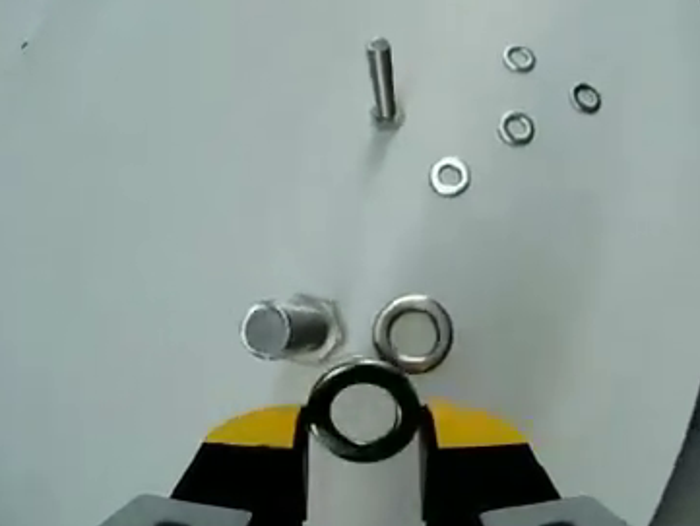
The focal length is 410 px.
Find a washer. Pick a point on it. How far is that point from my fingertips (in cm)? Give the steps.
Where the fingertips would meet: pixel (350, 384), depth: about 12.4 cm
Washer: pixel (402, 305), depth: about 18.6 cm
Forward = object depth - fingertip depth = 18.6 - 12.4 = 6.2 cm
Right of the fingertips: about 2.3 cm
Down from the fingertips: about -1.4 cm
Straight-line distance = sqrt(forward^2 + right^2 + down^2) = sqrt(6.2^2 + 2.3^2 + (-1.4)^2) = 6.8 cm
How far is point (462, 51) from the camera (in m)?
0.215
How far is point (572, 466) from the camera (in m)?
0.158
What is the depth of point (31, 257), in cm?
22.0
